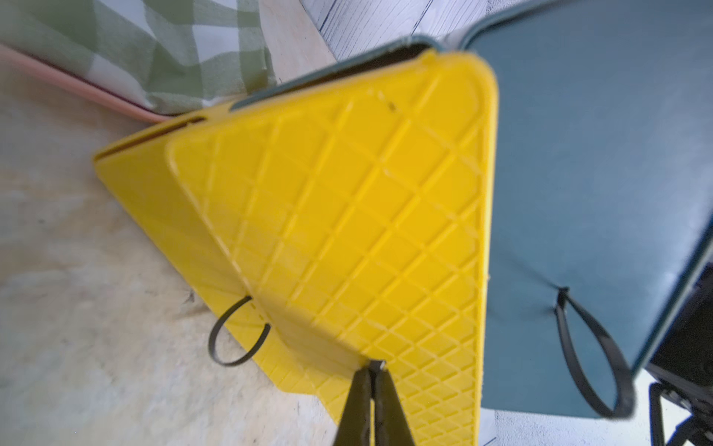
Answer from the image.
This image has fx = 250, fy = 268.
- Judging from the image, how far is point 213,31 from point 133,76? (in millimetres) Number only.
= 60
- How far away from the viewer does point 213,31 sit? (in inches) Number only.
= 5.8
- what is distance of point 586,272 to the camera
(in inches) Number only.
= 3.7
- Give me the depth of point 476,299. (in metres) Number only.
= 0.072
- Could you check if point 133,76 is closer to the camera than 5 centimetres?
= No.
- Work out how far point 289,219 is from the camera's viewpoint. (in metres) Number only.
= 0.063
